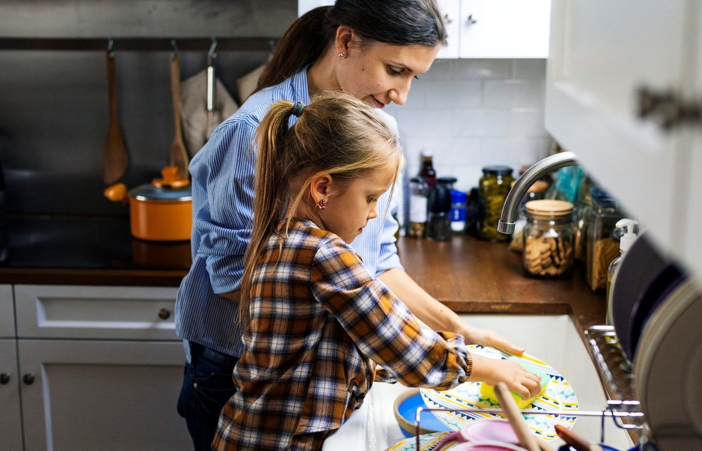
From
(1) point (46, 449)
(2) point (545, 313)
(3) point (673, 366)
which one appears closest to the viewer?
(3) point (673, 366)

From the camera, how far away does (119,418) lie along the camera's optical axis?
7.15ft

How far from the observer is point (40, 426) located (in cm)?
216

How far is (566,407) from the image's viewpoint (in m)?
1.06

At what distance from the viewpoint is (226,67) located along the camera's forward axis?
2.57 meters

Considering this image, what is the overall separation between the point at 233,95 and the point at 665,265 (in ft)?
6.91

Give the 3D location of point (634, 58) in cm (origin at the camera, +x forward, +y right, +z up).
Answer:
(43, 17, 10)

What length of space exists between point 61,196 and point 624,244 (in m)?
2.12

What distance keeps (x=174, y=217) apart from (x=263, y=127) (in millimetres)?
1213

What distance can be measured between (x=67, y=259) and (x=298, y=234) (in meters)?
1.35

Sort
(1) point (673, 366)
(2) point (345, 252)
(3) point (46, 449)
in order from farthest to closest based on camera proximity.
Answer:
(3) point (46, 449)
(2) point (345, 252)
(1) point (673, 366)

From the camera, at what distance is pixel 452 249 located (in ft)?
7.43

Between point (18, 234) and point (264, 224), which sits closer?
point (264, 224)

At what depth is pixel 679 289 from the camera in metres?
0.57

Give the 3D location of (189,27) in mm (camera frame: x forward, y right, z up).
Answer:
(2566, -594, 727)

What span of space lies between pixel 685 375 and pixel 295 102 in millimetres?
966

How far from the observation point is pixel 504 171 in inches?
91.5

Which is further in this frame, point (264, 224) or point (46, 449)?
point (46, 449)

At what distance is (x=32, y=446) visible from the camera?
216cm

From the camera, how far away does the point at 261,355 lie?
41.0 inches

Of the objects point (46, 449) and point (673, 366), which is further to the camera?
point (46, 449)

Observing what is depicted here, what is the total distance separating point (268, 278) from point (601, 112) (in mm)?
624

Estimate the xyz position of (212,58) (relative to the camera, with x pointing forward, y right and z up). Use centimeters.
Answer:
(254, -50, 61)
